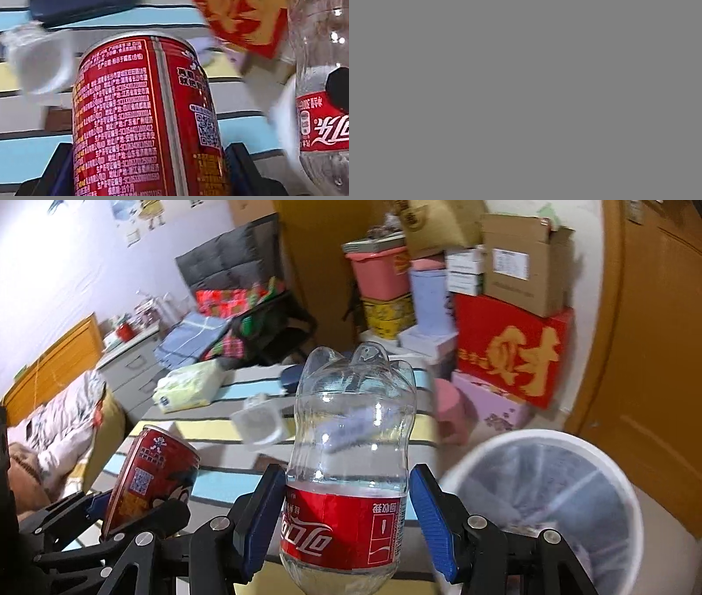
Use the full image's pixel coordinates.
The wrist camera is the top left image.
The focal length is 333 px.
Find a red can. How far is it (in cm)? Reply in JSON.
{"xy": [152, 161], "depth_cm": 8.5}
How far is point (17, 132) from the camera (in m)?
0.257
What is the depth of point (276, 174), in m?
0.256
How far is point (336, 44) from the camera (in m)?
0.149
